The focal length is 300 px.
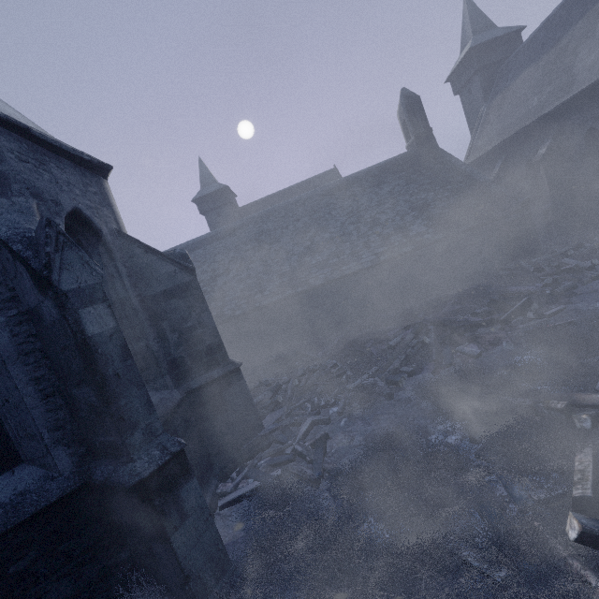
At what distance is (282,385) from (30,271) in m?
7.56

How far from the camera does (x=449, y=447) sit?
483 centimetres

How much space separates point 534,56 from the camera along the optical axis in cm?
1934

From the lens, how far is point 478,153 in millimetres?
23219

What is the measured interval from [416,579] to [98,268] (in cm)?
533

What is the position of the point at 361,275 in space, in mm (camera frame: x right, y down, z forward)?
(3380, -1296, 16266)

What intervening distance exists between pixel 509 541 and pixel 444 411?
10.7ft

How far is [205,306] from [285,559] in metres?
5.02

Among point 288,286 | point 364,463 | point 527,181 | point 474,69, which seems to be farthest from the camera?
point 474,69

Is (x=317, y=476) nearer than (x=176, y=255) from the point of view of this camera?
Yes

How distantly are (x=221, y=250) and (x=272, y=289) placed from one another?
21.2 feet

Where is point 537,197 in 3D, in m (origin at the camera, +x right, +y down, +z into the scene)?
(15.78, -6.79, 19.84)

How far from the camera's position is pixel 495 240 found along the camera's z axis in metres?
15.7

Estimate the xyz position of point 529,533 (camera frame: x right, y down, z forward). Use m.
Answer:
(2.56, 2.61, 3.34)

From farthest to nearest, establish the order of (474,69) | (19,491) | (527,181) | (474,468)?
1. (474,69)
2. (527,181)
3. (474,468)
4. (19,491)

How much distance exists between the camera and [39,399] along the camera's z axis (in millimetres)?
3910

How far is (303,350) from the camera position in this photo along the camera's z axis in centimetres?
1445

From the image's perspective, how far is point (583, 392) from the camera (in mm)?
5113

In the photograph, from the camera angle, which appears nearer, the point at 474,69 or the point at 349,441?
the point at 349,441

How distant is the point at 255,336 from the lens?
16906mm

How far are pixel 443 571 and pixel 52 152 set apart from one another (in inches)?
332

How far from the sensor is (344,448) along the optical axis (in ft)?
20.7

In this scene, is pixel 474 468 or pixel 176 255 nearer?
pixel 474 468
